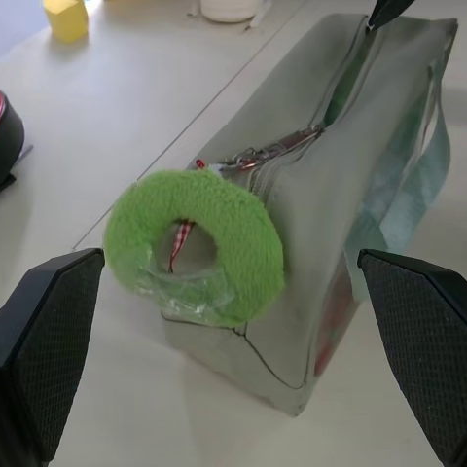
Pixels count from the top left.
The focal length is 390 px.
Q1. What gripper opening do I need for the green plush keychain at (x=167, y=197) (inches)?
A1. Looks like 2.8 inches.

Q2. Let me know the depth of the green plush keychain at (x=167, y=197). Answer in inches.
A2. That's 5.7 inches.

